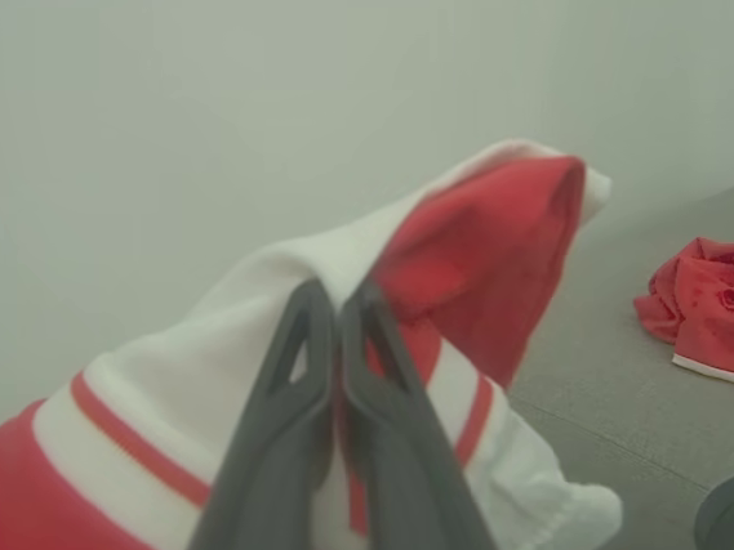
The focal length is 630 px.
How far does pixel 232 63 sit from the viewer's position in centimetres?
61.1

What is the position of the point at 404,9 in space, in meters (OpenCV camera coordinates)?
(0.045, -0.308, 0.713)

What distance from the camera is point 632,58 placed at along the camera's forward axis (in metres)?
1.011

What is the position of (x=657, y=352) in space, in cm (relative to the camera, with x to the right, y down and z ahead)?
(26.8, 7.0, 58.3)

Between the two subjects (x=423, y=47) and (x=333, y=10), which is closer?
(x=333, y=10)

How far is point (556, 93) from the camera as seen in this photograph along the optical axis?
920 millimetres

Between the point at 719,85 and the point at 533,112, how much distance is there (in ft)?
1.803

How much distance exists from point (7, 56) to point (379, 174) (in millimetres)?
416

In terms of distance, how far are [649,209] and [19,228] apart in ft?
3.460

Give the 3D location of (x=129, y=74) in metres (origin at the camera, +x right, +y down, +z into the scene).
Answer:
(-0.214, -0.183, 0.554)

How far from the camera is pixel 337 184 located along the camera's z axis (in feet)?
2.391

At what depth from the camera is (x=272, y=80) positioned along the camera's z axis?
0.642 meters

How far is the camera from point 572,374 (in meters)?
0.584

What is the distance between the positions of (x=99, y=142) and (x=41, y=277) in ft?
0.437

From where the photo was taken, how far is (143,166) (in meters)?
0.585

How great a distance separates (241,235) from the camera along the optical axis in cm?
67.0

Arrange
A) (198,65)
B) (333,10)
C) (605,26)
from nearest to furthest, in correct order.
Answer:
1. (198,65)
2. (333,10)
3. (605,26)

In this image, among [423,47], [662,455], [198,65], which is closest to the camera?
[662,455]

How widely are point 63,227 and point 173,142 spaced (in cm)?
12.9

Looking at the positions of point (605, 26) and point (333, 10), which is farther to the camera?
point (605, 26)

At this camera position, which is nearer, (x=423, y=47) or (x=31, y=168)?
(x=31, y=168)

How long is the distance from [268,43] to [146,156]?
17.1cm

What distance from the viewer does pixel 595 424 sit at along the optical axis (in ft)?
1.748
